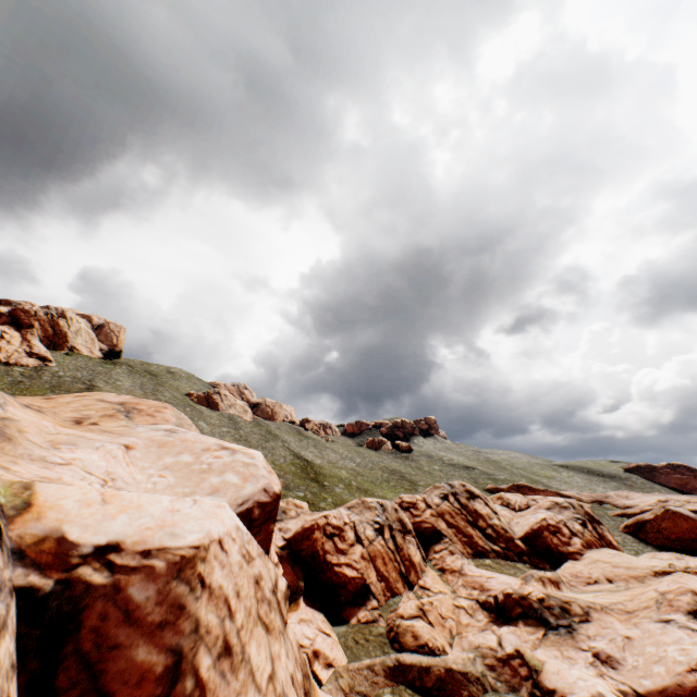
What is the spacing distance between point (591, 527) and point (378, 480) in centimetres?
3403

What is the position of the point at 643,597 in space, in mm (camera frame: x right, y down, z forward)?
(24039, 20306, 28438)

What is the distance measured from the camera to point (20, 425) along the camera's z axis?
44.3 ft

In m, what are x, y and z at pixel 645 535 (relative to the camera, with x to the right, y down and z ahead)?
(44.23, 27.84, 51.94)

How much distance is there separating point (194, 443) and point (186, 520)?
8.90 m

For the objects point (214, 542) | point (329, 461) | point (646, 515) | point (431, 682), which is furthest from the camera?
point (329, 461)

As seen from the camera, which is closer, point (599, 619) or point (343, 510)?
point (599, 619)

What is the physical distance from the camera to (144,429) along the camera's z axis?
1831 cm

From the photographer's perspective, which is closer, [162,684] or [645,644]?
[162,684]

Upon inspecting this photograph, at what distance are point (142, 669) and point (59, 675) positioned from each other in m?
1.26

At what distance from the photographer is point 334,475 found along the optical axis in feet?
208

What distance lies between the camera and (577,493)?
239 ft

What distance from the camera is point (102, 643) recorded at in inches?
250

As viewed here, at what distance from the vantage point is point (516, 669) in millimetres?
23391

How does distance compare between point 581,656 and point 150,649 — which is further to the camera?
point 581,656

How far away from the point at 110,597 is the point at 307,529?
2744 centimetres

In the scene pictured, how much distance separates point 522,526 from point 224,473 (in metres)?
46.5

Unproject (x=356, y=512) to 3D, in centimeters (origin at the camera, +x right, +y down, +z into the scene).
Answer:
(86, 1733, 3684)

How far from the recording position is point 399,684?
2217cm

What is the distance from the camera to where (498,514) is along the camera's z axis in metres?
47.1

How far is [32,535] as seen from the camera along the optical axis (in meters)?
6.88

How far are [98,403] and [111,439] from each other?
6831 mm

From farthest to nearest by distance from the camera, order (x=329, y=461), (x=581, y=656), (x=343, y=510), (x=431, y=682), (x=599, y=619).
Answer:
(x=329, y=461) → (x=343, y=510) → (x=599, y=619) → (x=581, y=656) → (x=431, y=682)
